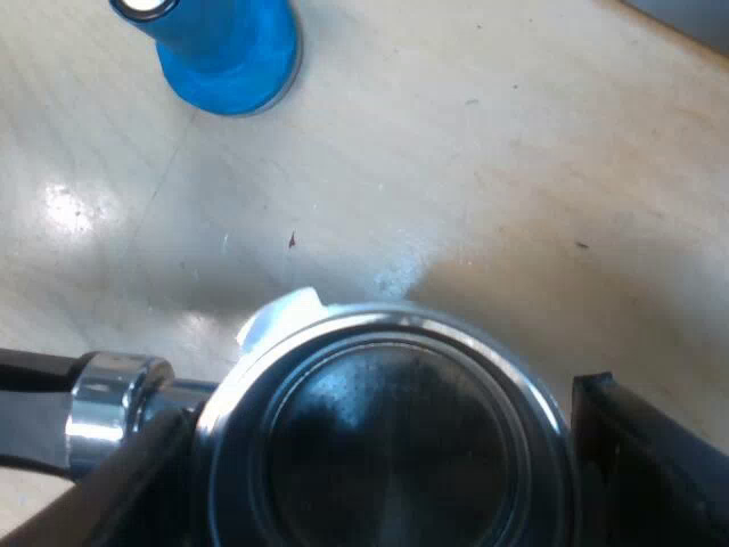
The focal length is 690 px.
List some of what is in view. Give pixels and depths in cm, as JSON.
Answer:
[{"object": "short chrome collar", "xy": [108, 415], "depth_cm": 13.3}]

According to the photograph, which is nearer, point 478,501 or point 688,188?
point 478,501

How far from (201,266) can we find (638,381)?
163 millimetres

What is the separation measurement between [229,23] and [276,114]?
0.136 feet

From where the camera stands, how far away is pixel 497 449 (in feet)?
0.405

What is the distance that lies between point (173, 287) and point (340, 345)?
0.521 ft

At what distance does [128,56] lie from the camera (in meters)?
0.263

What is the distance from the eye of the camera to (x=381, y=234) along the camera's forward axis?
0.825 feet

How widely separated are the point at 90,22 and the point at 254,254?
10.8 centimetres

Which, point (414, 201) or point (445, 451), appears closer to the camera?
point (445, 451)

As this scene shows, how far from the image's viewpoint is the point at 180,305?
0.265 m

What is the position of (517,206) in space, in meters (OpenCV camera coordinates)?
(0.050, -0.028, 0.244)

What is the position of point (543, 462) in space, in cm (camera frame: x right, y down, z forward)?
(2.8, 2.9, 11.6)

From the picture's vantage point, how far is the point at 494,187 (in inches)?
9.63

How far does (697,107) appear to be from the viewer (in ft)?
0.765

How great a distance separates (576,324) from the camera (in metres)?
0.243

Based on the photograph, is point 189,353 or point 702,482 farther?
point 189,353

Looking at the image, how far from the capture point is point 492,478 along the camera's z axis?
0.124 meters
